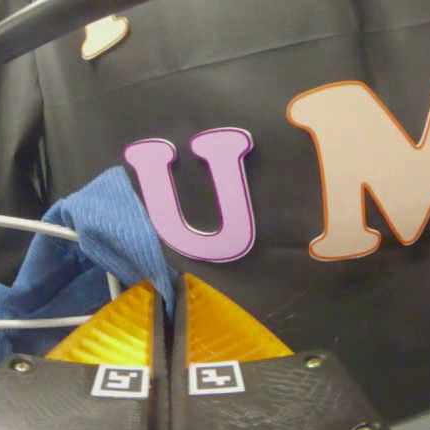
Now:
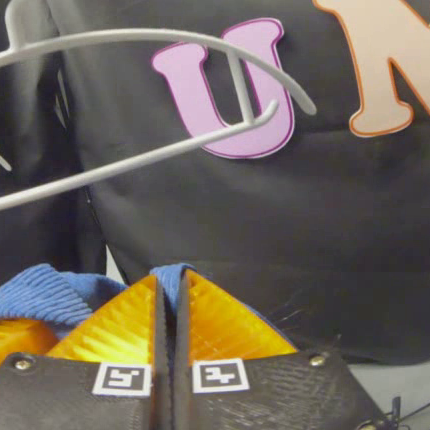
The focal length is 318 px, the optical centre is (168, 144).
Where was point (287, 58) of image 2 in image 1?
[254, 173]
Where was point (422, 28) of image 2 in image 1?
[408, 148]
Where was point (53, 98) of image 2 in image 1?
[31, 168]
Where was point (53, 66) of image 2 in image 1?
[34, 137]
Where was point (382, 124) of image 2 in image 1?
[344, 250]
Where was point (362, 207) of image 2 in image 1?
[317, 320]
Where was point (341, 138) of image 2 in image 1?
[302, 255]
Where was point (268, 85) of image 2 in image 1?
[233, 196]
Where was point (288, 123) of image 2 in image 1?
[249, 236]
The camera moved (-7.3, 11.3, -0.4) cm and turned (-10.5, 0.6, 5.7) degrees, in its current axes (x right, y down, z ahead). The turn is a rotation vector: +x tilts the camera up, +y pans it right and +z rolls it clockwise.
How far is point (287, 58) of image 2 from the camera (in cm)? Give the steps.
Same point in image 1: (254, 173)
Lens distortion: too large to triangulate
Estimated depth ≈ 52.5 cm
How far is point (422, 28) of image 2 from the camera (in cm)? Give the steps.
Same point in image 1: (408, 148)
Lens distortion: too large to triangulate
Estimated depth ≈ 35.4 cm
